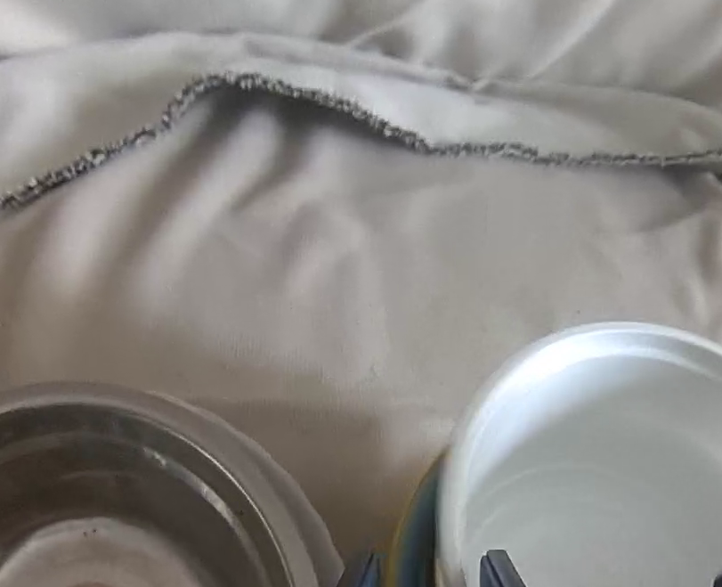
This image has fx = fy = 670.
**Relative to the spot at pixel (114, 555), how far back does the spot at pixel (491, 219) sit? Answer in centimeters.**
~16.0 cm

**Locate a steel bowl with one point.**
(67, 557)

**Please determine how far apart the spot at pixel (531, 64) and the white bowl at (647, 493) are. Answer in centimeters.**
~39.0 cm

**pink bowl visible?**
nope

